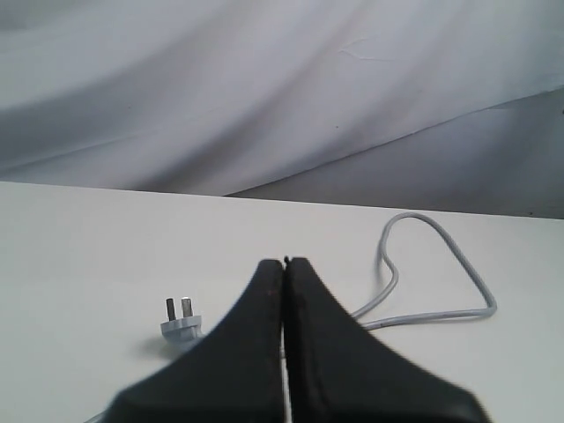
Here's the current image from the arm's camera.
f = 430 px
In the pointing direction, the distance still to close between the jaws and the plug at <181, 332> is 8 in.
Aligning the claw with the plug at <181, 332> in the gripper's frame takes 4 in to the left and 7 in down.
